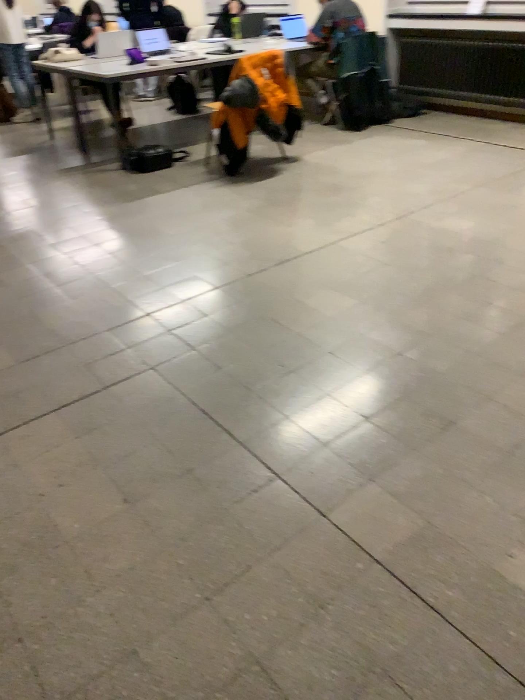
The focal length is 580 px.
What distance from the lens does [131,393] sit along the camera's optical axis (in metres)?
2.18

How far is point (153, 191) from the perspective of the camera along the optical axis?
14.1ft

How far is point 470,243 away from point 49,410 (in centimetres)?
236

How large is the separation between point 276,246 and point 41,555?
2174 mm

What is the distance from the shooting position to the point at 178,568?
1.52m

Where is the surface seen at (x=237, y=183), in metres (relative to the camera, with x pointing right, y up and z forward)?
(-0.18, 1.20, 4.37)

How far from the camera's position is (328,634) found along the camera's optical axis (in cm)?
135

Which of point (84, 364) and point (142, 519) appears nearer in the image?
point (142, 519)

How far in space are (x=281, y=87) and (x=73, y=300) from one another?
8.26 feet

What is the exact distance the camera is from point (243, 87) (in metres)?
4.36

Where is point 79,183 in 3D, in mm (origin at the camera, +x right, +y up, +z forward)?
(-1434, 1255, 4586)

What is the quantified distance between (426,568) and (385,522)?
0.17 metres

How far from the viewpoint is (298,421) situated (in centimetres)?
200

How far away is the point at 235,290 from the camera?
113 inches

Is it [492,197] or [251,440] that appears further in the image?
[492,197]

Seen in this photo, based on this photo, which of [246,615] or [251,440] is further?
[251,440]

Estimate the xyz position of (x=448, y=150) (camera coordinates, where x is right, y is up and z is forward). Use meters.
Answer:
(1.57, 1.61, 4.88)

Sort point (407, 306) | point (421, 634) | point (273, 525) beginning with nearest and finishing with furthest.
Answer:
point (421, 634) → point (273, 525) → point (407, 306)

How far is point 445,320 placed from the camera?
2520 mm

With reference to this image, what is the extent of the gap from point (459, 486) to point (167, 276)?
73.7 inches

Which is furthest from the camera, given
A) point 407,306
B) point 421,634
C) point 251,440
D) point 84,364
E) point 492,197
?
point 492,197

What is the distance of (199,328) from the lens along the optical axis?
2.57m

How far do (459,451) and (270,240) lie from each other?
1.90 metres
